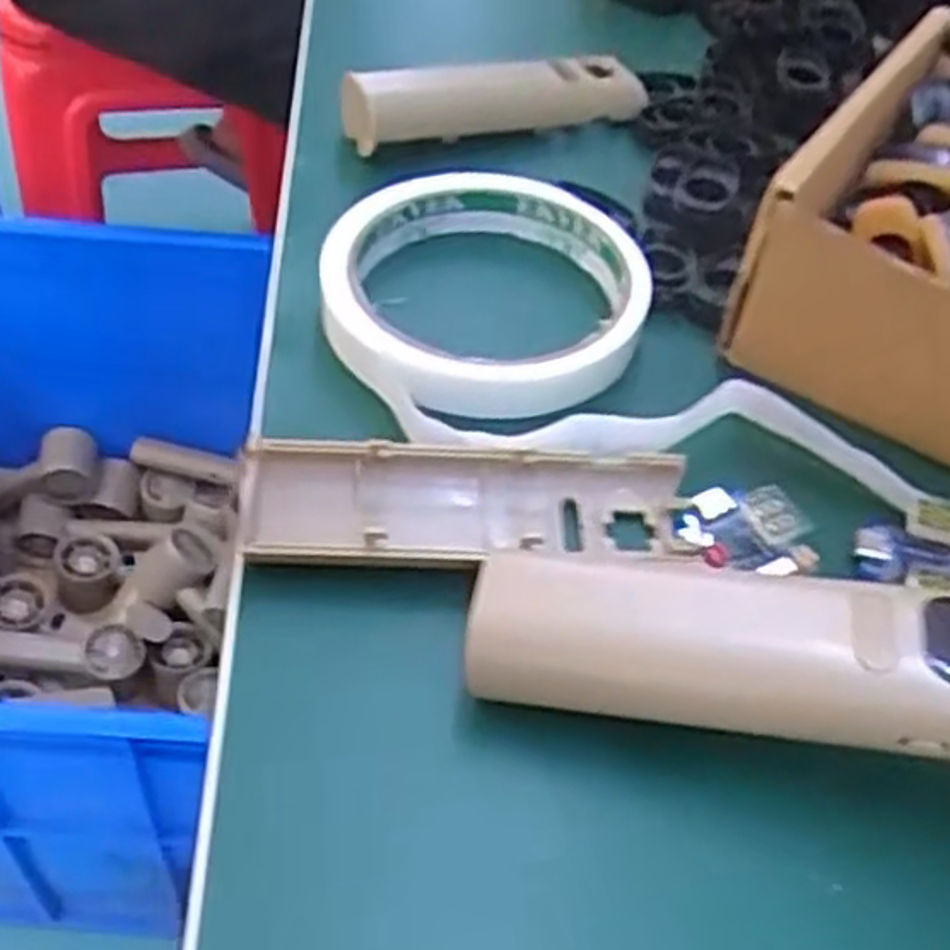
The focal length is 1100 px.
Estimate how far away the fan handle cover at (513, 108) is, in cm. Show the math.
Edge pixels: (341, 116), (647, 93)
Actual span: about 10.4 cm
Apparent span = sqrt((647 - 341)^2 + (116 - 93)^2) = 307 px
Depth = focal length * actual span / apparent span = 1100 * 10.4 / 307 = 37.3 cm
